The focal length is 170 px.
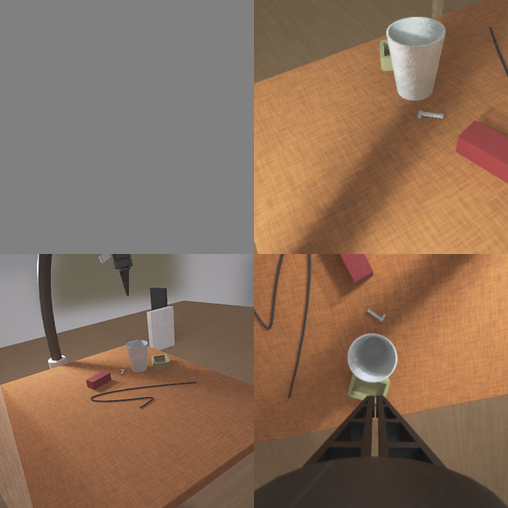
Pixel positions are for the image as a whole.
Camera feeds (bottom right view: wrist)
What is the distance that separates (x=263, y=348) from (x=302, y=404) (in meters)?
0.168

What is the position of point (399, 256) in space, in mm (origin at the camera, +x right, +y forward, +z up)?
(37, 359, 256)

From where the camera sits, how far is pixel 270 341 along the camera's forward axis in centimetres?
41.5

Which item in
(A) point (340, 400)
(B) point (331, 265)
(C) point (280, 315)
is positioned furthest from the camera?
(A) point (340, 400)

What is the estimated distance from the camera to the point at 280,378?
0.447 metres

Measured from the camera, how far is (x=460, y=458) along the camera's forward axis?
5.257ft

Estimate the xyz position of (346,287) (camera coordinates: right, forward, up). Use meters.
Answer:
(-0.075, 0.377, 0.203)

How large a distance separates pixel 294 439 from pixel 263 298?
1.438m

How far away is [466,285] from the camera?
0.378 meters

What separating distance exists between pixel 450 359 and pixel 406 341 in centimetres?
11.7

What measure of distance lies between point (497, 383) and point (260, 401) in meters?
0.631

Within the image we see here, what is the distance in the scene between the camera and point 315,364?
1.426 feet

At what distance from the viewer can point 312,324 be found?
402 millimetres

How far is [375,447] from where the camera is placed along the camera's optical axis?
156.0 centimetres

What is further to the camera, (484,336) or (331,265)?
(484,336)

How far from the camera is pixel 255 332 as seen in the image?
40.7cm

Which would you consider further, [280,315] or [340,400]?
[340,400]

